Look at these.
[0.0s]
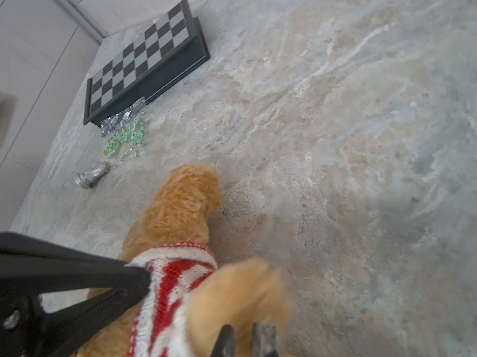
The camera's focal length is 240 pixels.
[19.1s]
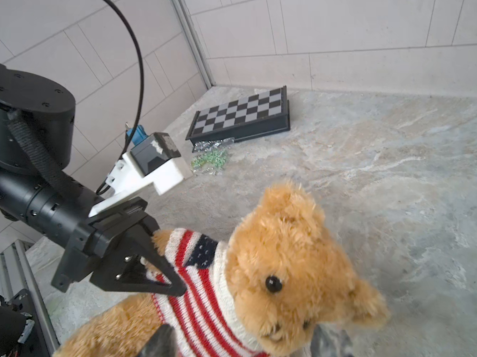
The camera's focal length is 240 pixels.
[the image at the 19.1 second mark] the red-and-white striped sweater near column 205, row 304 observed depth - 8.3 in
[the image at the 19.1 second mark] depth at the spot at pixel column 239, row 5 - 26.1 in
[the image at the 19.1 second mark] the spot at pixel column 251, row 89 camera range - 29.7 in
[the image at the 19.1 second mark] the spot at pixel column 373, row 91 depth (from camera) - 22.4 in
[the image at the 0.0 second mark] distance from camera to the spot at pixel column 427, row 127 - 8.5 in
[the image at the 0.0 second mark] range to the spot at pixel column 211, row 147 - 12.9 in
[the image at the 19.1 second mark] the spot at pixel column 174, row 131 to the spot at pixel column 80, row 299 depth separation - 12.5 in
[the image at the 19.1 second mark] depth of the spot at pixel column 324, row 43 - 22.7 in
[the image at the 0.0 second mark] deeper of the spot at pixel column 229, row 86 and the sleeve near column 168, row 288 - The spot at pixel column 229, row 86
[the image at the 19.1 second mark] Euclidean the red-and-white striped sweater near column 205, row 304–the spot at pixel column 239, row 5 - 27.2 in
